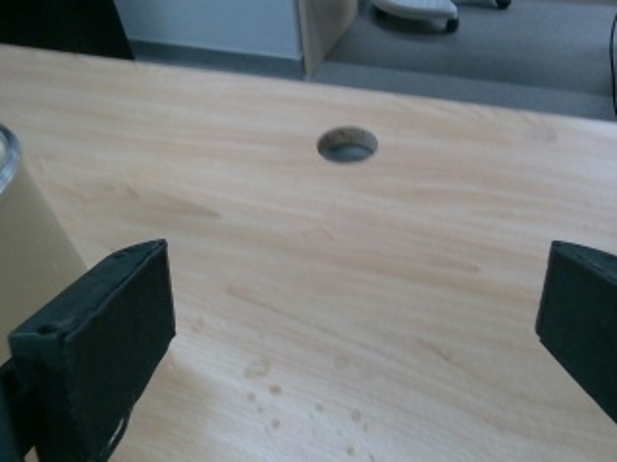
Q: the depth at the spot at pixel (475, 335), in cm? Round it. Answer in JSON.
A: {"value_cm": 22}
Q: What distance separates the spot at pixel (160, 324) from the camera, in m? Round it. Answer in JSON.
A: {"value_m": 0.09}
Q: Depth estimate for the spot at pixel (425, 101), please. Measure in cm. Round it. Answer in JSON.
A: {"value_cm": 37}
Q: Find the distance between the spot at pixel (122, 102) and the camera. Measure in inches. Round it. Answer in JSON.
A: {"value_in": 16}
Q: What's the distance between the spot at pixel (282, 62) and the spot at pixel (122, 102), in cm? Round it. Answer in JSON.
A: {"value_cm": 128}
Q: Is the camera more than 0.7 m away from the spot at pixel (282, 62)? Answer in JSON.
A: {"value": true}
